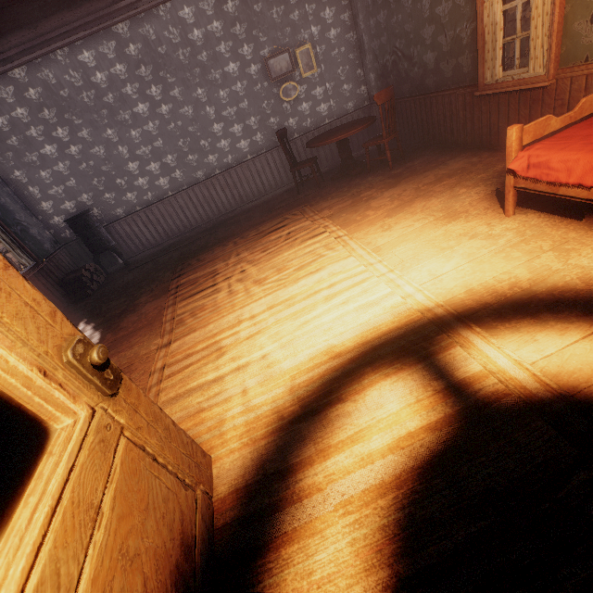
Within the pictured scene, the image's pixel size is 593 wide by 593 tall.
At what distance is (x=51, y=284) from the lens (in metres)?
5.81

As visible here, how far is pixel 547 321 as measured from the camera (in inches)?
73.7

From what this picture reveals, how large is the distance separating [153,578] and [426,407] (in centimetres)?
145

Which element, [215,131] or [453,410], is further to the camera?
[215,131]

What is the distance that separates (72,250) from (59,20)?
4.17 meters

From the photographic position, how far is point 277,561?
53.9 inches

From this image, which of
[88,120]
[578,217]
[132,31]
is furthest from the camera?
[88,120]

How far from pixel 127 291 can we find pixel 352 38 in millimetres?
6922

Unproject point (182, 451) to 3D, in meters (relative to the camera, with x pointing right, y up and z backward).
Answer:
(-0.63, -0.85, -1.62)

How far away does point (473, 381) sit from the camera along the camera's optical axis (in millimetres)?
1703

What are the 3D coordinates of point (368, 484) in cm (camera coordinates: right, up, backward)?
(36, -94, -149)

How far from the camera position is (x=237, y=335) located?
2.88 m

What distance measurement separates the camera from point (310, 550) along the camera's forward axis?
4.46ft

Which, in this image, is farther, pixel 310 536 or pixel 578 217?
pixel 578 217

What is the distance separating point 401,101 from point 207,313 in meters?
5.62

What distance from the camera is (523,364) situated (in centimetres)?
169

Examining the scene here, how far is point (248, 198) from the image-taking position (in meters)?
7.26

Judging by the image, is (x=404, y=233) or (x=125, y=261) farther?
(x=125, y=261)

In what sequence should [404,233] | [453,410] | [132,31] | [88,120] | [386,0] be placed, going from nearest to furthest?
[453,410]
[404,233]
[386,0]
[132,31]
[88,120]

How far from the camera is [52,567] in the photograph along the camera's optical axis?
795 millimetres

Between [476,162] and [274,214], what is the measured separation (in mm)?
3364

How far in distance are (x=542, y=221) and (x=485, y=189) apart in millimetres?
1041

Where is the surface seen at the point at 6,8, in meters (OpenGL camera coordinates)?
(-3.97, 3.94, -4.06)
